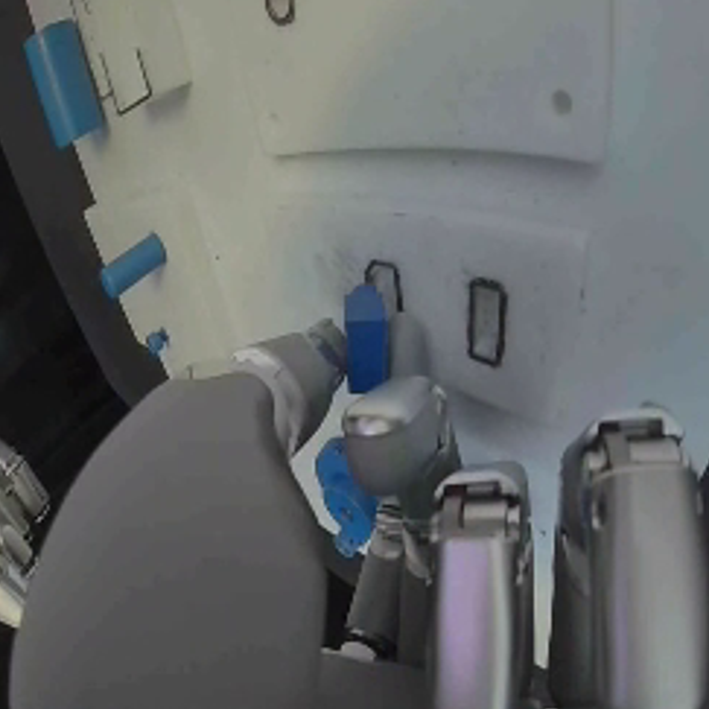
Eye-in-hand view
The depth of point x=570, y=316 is 10.3 cm.
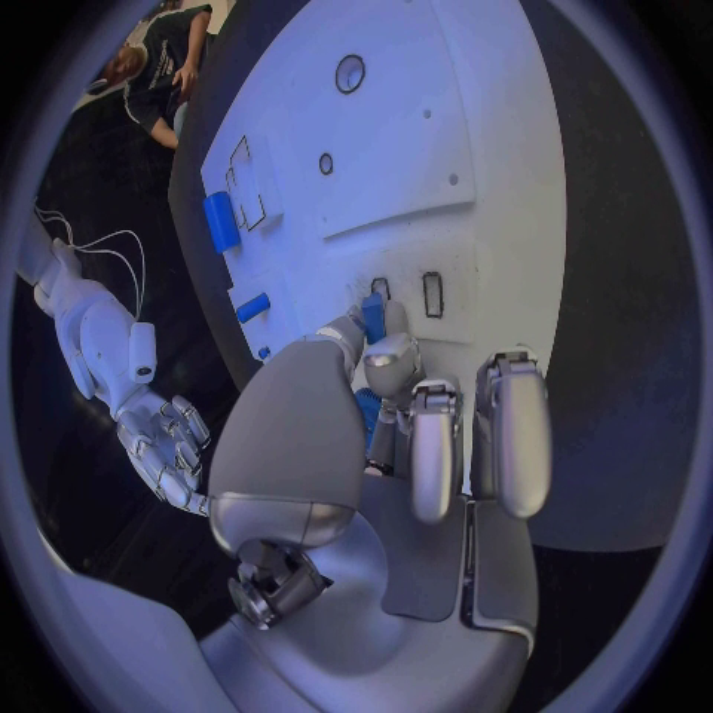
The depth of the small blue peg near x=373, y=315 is 12.6 cm.
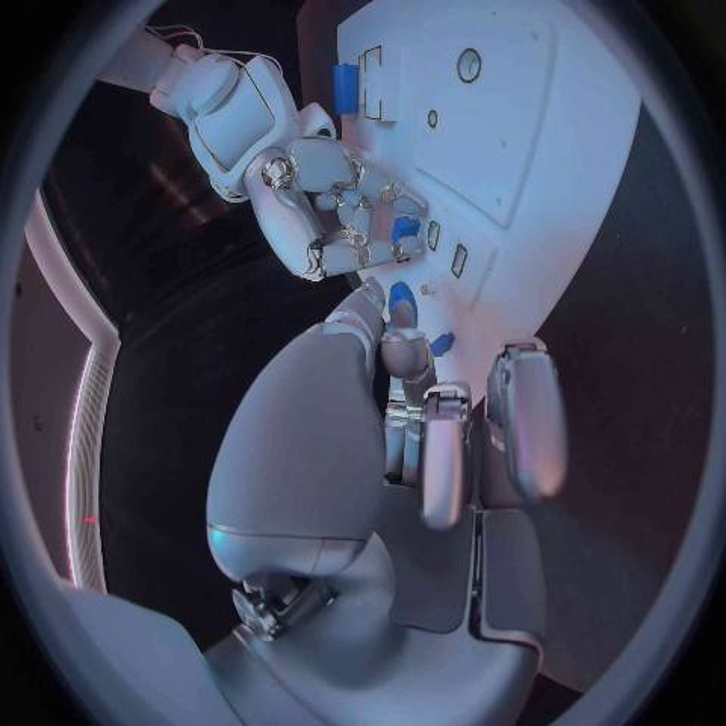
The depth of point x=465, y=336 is 18.7 cm.
